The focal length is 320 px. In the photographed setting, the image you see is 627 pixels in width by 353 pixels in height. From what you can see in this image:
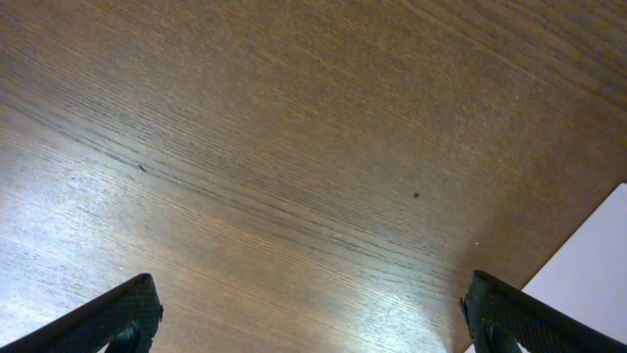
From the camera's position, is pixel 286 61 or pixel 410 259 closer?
pixel 286 61

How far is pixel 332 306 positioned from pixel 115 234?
0.591 feet

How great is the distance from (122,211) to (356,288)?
0.613ft

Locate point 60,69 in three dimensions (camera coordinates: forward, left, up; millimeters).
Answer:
(201, 163, 69)

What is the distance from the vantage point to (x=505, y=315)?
0.249 ft

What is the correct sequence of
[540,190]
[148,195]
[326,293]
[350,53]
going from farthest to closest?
[326,293] → [148,195] → [540,190] → [350,53]

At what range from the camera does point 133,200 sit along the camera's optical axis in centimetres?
23.3

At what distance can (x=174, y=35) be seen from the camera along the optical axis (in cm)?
18.9

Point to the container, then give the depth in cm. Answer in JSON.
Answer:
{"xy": [600, 267], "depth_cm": 22.6}

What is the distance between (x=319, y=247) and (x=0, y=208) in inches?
9.73

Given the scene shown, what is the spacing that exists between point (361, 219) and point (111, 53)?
194mm

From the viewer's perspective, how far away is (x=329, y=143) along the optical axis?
207 mm

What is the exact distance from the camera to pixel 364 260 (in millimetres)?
239

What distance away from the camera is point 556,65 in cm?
18.1

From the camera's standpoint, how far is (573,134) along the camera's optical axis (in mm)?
195

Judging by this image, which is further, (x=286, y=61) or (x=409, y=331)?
(x=409, y=331)

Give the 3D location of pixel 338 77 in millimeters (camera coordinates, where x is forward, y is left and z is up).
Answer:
(192, -14, 60)

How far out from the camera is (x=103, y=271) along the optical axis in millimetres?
259
